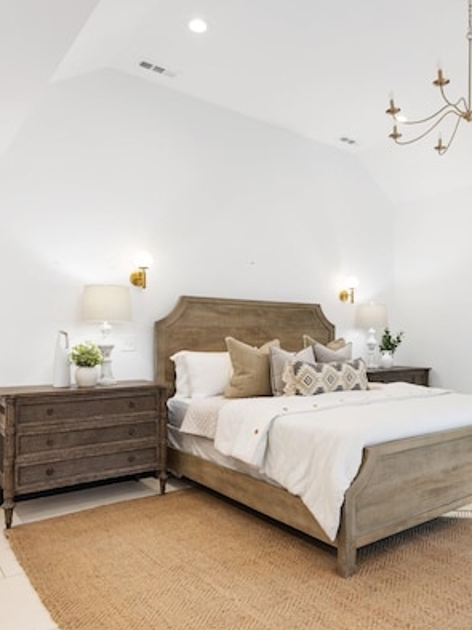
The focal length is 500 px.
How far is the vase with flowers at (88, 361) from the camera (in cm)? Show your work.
Endpoints: (86, 341), (86, 387)
Physical size ≈ 33.1 cm
Size in pixels = 387 − 341 = 46 px
Distance = focal length × physical size / size in pixels = 500 × 33.1 / 46 = 359.8 cm
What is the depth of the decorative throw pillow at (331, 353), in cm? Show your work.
Endpoints: (313, 352), (352, 352)
Physical size ≈ 34.4 cm
Size in pixels = 352 − 313 = 39 px
Distance = focal length × physical size / size in pixels = 500 × 34.4 / 39 = 441.0 cm
